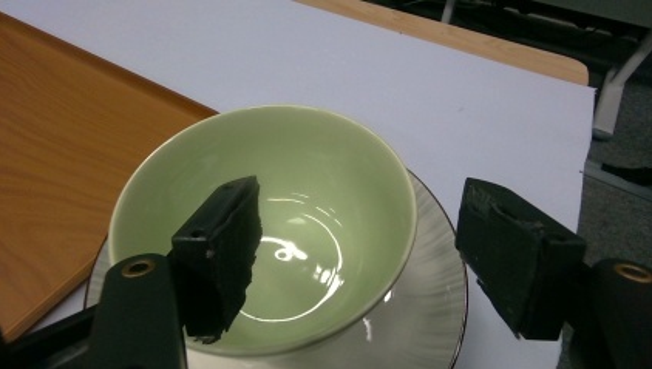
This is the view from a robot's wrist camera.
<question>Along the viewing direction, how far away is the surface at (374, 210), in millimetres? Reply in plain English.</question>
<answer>The surface at (374, 210) lies at roughly 168 mm from the camera.</answer>
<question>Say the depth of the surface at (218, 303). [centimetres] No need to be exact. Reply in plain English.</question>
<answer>From where the picture was taken, the surface at (218, 303) is about 7 cm away.</answer>
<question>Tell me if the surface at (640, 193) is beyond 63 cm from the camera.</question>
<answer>yes</answer>
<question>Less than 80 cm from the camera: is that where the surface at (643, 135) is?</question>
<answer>no</answer>
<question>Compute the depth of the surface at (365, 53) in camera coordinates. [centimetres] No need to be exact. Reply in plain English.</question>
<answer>The surface at (365, 53) has a depth from the camera of 36 cm.</answer>
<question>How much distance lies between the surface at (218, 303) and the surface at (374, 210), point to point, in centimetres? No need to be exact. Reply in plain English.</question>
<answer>Between the surface at (218, 303) and the surface at (374, 210), the distance is 11 cm.</answer>
